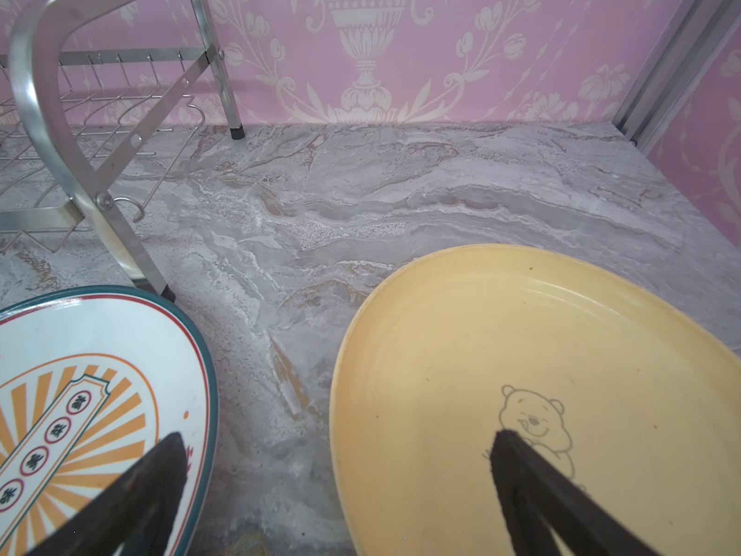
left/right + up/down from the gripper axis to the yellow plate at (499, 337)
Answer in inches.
right 3.9 and down 1.2

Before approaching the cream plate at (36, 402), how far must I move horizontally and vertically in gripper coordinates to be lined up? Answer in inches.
left 6.8 and down 2.3

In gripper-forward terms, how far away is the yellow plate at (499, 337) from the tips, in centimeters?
8.8

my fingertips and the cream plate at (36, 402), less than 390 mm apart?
Yes.

